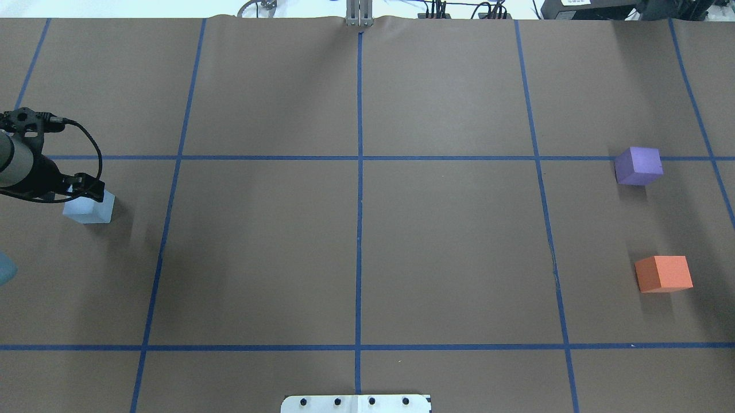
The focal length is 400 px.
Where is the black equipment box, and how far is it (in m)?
(623, 10), 1.154 m
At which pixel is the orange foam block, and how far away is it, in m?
(656, 275), 0.767 m
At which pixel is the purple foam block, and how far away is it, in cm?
(641, 166), 83.2 cm
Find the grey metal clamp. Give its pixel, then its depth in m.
(270, 6), 1.185 m
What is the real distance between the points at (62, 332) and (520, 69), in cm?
113.8
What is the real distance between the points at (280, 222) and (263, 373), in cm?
29.6
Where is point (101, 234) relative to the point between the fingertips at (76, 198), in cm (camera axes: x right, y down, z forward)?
0.9, 7.3, 6.1
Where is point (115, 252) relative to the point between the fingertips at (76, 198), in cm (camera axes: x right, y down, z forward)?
4.1, 10.9, 5.3
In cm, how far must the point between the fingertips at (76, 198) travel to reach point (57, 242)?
13.3
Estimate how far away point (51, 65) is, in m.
0.980
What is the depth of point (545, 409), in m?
0.726
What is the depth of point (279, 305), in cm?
78.7
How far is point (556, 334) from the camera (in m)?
0.768
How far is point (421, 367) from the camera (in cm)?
74.9
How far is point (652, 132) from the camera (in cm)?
93.2
